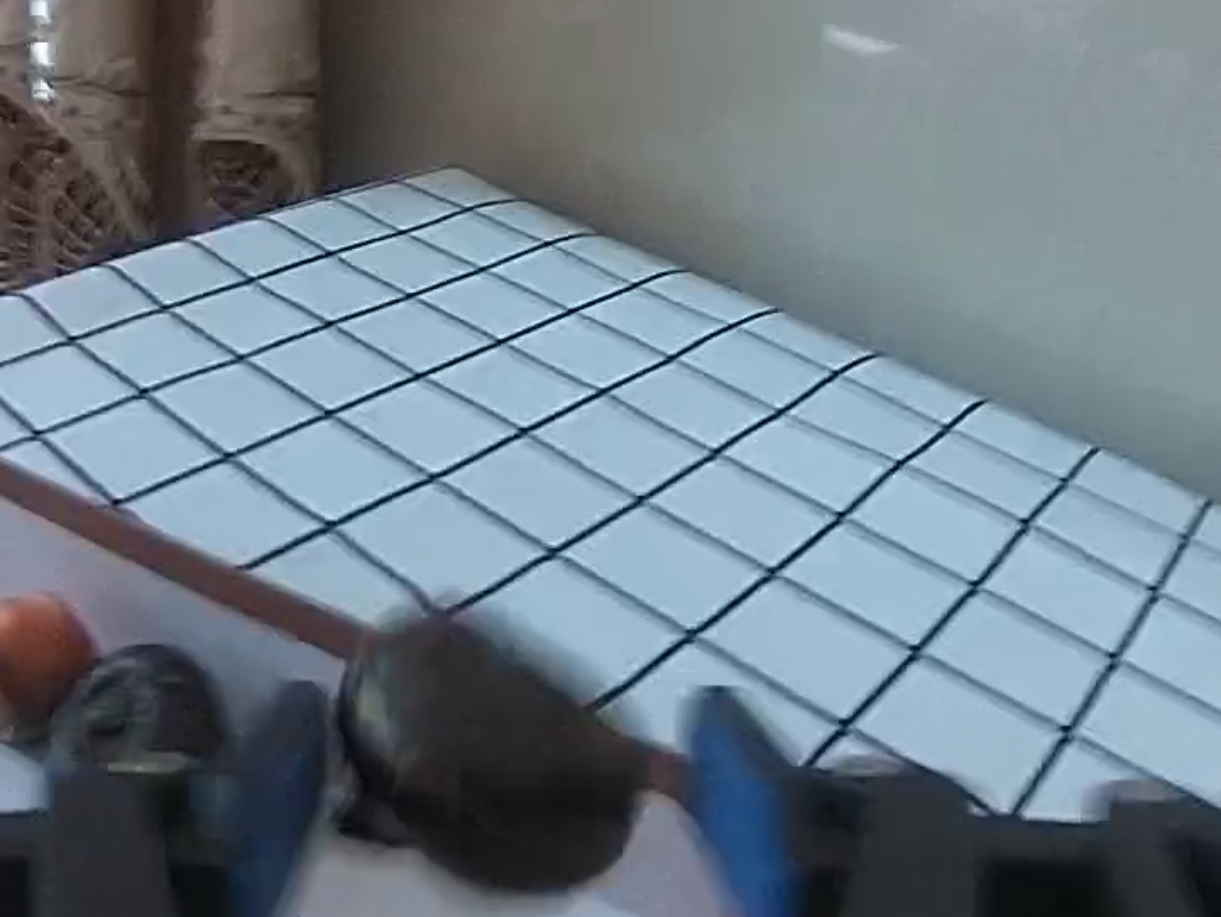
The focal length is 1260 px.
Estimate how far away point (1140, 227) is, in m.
0.415
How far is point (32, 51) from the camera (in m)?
0.586
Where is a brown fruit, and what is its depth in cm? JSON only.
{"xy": [19, 645], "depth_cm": 25.0}
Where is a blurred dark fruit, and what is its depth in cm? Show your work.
Pixel: (486, 774)
Opposite edges: (352, 660), (617, 858)
Apparent size = √((617 - 352)² + (858 - 660)²) = 331 px
True size ≈ 3.5 cm
Distance from the camera = focal length · true size / apparent size = 1260 · 3.5 / 331 = 13.3 cm
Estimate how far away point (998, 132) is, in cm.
44.3
